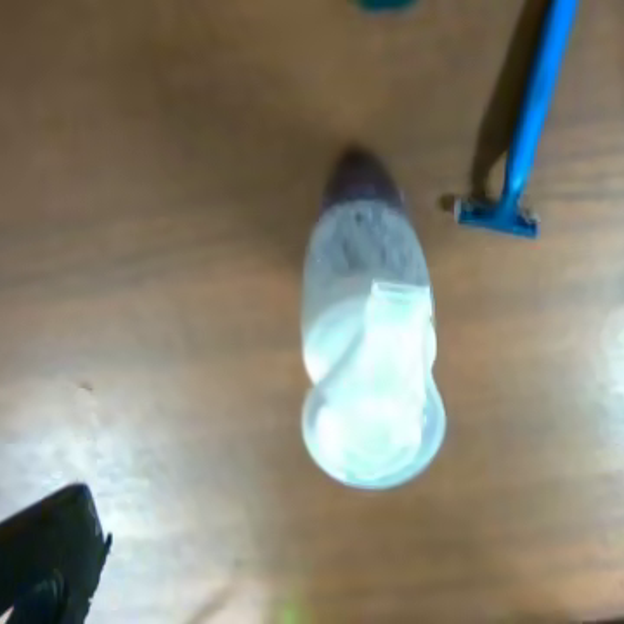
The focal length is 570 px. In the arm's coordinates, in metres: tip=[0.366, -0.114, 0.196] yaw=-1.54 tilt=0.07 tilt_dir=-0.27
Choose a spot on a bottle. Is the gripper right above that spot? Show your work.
Bottle: pixel (371, 413)
Where the gripper would land: (368, 387)
Offset right in the image ≈ 0.001 m
Offset up in the image ≈ -0.007 m
Image right, in the arm's axes = (cos(yaw), sin(yaw)) = (cos(-1.54), sin(-1.54)) = (0.031, -1.000)
Image up, in the arm's axes = (-sin(yaw), cos(yaw)) = (1.000, 0.031)
Move = offset right × image right + offset up × image up = 0.001 × (0.031, -1.000) + (-0.007) × (1.000, 0.031) = (-0.007, -0.001) m
Target = tip + move = (0.366, -0.114) + (-0.007, -0.001) = (0.359, -0.115) m
Length of the move = √((-0.007)² + (-0.001)²) = 0.007 m
Lined up (within 0.02 m)? 0.007 < 0.02, so yes
